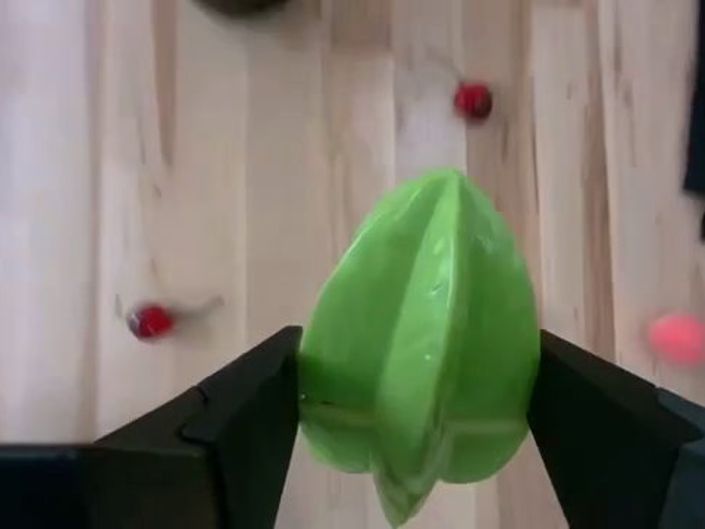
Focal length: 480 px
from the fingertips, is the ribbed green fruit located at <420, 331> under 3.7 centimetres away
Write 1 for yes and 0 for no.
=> 1
